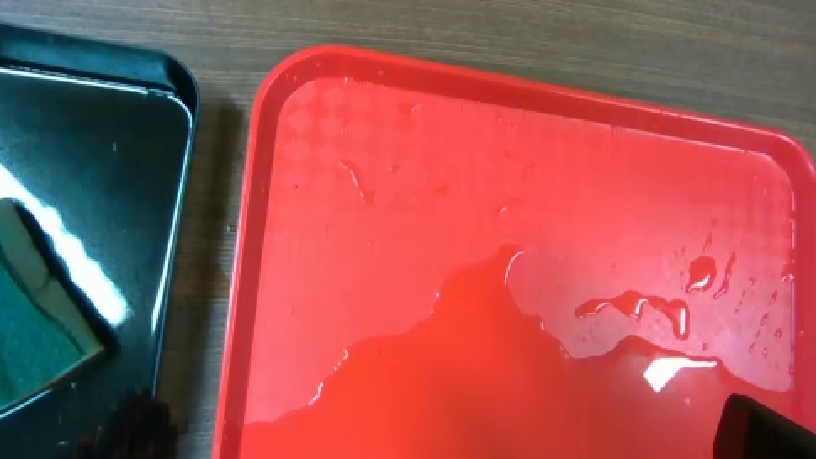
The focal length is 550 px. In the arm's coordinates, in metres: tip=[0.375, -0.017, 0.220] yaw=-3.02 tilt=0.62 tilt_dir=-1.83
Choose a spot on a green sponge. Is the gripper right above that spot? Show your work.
Green sponge: at (0, 335)
Going straight down, the gripper lands at: (343, 336)
Gap right in the image: about -0.157 m
Gap up in the image: about 0.004 m
Image right, in the arm's axes = (cos(yaw), sin(yaw)) = (cos(-3.02), sin(-3.02)) = (-0.993, -0.121)
Image up, in the arm's axes = (-sin(yaw), cos(yaw)) = (0.121, -0.993)
Move = gap right * image right + gap up * image up = -0.157 * (-0.993, -0.121) + 0.004 * (0.121, -0.993) = (0.156, 0.015) m
Target = tip + move = (0.375, -0.017) + (0.156, 0.015) = (0.531, -0.002) m
Length of the move = sqrt(0.156^2 + 0.015^2) = 0.157 m
Lined up (within 0.02 m)? 0.157 >= 0.02, so no
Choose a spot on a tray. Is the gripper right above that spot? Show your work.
Tray: at (532, 249)
Going straight down, the gripper lands at: (343, 336)
Gap right in the image: about 0.118 m
Gap up in the image: about 0.053 m
Image right, in the arm's axes = (cos(yaw), sin(yaw)) = (cos(-3.02), sin(-3.02)) = (-0.993, -0.121)
Image up, in the arm's axes = (-sin(yaw), cos(yaw)) = (0.121, -0.993)
Move = gap right * image right + gap up * image up = 0.118 * (-0.993, -0.121) + 0.053 * (0.121, -0.993) = (-0.111, -0.067) m
Target = tip + move = (0.375, -0.017) + (-0.111, -0.067) = (0.264, -0.084) m
Length of the move = sqrt((-0.111)^2 + (-0.067)^2) = 0.130 m
Lined up (within 0.02 m)? 0.130 >= 0.02, so no
